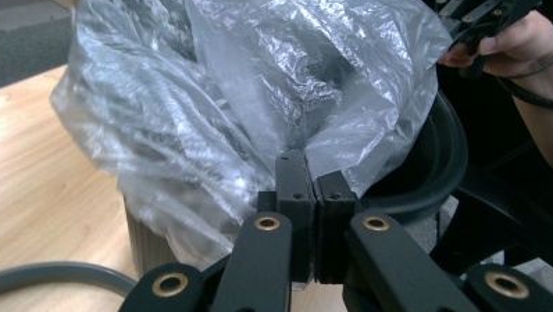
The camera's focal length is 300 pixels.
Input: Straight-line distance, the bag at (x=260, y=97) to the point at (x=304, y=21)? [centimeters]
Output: 5.2
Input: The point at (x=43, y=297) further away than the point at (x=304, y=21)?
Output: Yes
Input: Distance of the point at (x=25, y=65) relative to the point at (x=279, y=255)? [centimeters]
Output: 173.3
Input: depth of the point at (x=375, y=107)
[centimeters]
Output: 14.6
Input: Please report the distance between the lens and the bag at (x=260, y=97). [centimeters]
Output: 14.9
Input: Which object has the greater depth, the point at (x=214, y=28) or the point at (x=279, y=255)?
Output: point at (x=214, y=28)
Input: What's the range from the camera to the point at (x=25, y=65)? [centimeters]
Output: 132.6
